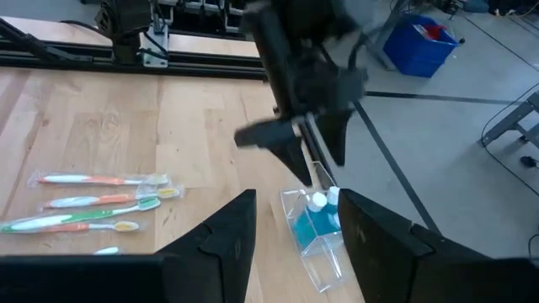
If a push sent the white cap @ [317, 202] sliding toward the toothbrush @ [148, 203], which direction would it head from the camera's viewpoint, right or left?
left

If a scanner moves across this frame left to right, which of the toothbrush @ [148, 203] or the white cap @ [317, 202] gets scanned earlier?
the toothbrush

